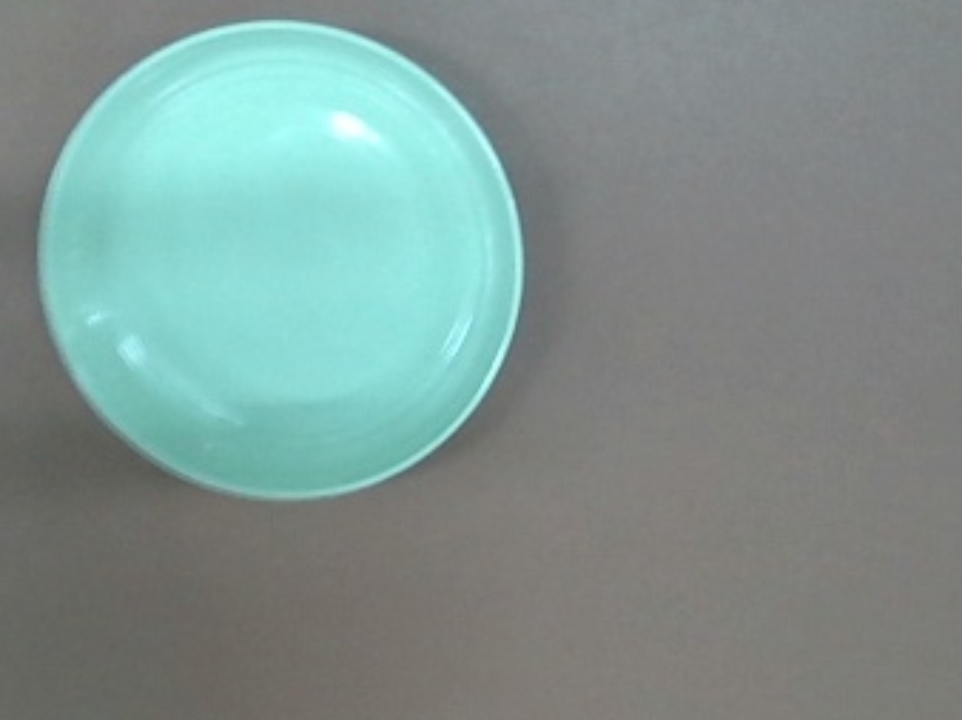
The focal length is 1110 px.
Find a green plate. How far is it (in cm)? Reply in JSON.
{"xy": [283, 257], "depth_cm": 47.4}
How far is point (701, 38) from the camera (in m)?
0.453
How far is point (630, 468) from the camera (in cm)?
50.0
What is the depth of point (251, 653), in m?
0.526
